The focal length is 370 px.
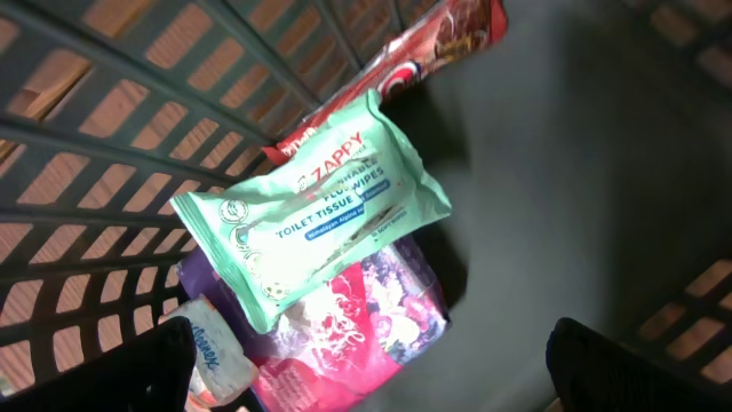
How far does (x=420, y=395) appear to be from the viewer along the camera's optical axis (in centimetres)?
25.4

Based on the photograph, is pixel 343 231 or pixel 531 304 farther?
pixel 531 304

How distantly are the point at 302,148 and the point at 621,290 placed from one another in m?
0.22

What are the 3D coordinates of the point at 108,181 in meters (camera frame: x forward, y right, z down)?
(0.159, -0.113, -0.011)

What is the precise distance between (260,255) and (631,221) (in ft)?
0.75

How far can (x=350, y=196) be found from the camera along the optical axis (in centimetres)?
18.6

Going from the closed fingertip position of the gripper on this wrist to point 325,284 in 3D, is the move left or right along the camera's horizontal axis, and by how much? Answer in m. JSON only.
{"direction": "left", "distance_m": 0.023}

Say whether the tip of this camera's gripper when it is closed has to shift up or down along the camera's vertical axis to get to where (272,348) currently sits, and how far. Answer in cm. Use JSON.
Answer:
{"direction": "down", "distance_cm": 4.6}

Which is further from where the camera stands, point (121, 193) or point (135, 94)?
point (121, 193)

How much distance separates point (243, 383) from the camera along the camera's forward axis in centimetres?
18.9

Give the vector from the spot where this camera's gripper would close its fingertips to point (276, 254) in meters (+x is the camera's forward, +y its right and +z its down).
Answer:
(0.093, -0.046, -0.010)

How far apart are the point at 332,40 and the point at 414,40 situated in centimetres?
5.5

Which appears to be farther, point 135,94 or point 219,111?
point 219,111

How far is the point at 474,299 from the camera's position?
25.1 cm

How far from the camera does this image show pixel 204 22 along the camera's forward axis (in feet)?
0.44

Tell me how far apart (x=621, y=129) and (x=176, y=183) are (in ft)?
0.89

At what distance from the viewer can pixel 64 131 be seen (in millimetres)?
128

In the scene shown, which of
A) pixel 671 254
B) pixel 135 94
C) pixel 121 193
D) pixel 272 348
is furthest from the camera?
pixel 671 254

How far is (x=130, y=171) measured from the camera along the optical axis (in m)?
0.17

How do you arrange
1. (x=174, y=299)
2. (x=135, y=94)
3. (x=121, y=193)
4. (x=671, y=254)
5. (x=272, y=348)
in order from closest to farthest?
(x=135, y=94) < (x=121, y=193) < (x=272, y=348) < (x=671, y=254) < (x=174, y=299)

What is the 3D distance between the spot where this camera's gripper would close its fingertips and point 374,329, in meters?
0.12

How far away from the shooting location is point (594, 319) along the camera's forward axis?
0.24m

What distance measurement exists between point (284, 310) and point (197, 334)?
0.145ft

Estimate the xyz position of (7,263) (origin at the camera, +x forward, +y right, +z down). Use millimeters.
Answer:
(153, -150, 24)

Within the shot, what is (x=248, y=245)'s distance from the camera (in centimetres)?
18.9

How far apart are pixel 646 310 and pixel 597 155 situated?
0.10 meters

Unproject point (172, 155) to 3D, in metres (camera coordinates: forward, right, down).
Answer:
(0.176, -0.094, -0.025)
